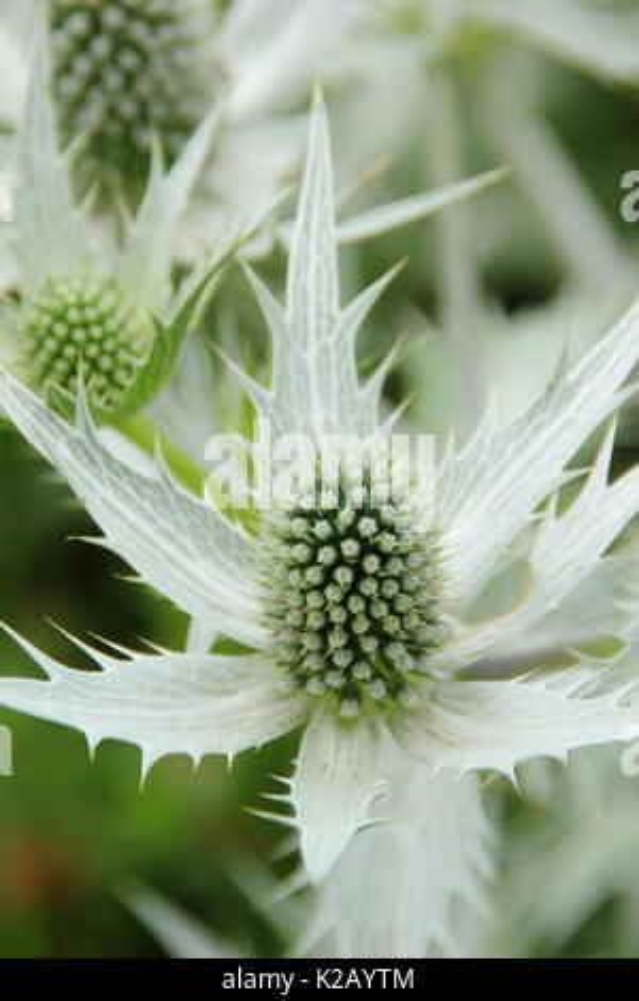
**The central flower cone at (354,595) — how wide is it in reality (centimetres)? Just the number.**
1.9

